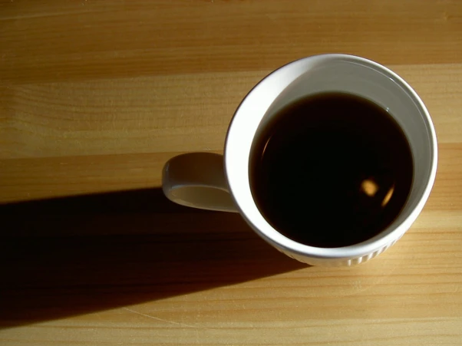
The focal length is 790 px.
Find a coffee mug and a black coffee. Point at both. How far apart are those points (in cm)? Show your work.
Coffee mug: pixel (264, 107), depth ≈ 33.5 cm
Black coffee: pixel (331, 169), depth ≈ 36.7 cm
Difference across the image ≈ 4.0 cm
Depth difference = 36.7 − 33.5 = 3.2 cm
Straight-line distance = √(difference across the image² + depth difference²) = √(4.0² + 3.2²) = 5.1 cm
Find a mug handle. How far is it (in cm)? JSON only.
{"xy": [198, 182], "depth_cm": 31.8}
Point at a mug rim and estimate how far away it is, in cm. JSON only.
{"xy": [316, 250], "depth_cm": 29.9}
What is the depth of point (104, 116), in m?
0.392
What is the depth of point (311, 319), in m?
0.365
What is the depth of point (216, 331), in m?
0.368
